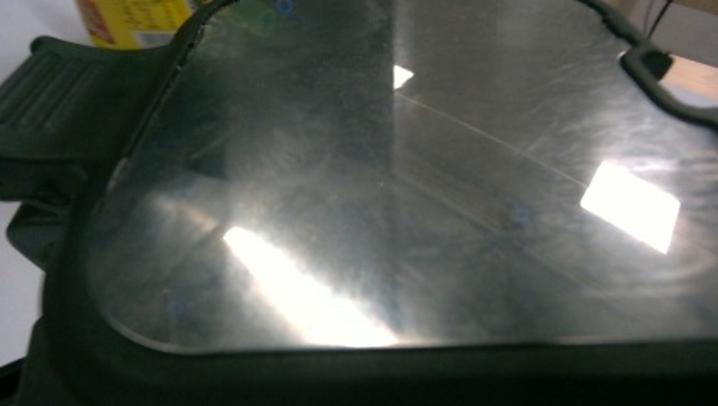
Query: Which would the camera see as farther away: the spot at x=154, y=27 or the spot at x=22, y=322?
A) the spot at x=22, y=322
B) the spot at x=154, y=27
Result: B) the spot at x=154, y=27
Query: For the log: distance between the spot at x=154, y=27 and the spot at x=22, y=322?
A) 8.9cm
B) 79.2cm
C) 18.4cm
D) 38.2cm
Result: C) 18.4cm
